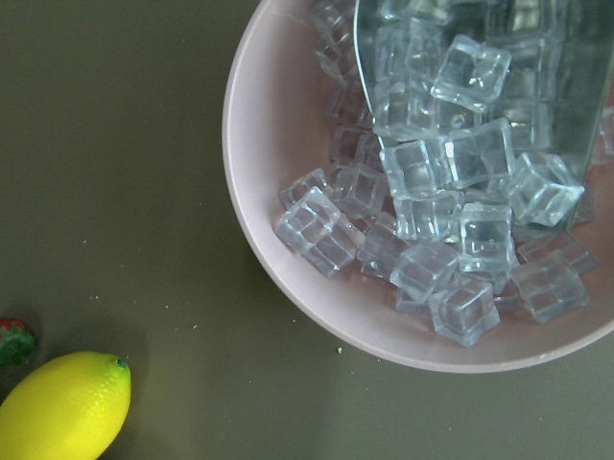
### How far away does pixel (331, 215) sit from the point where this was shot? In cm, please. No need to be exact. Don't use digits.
Twenty-two centimetres.

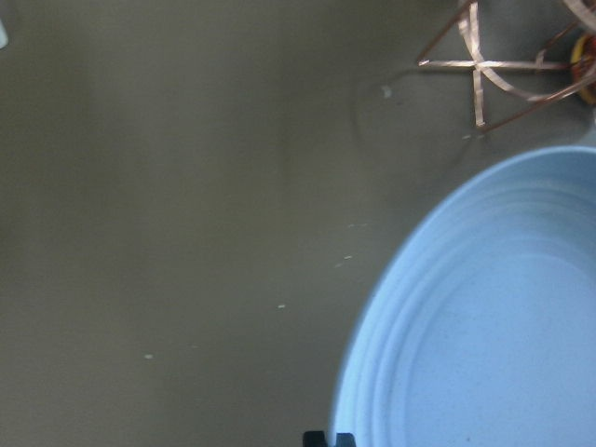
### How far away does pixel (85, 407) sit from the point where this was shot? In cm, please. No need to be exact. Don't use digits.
Twenty-four centimetres.

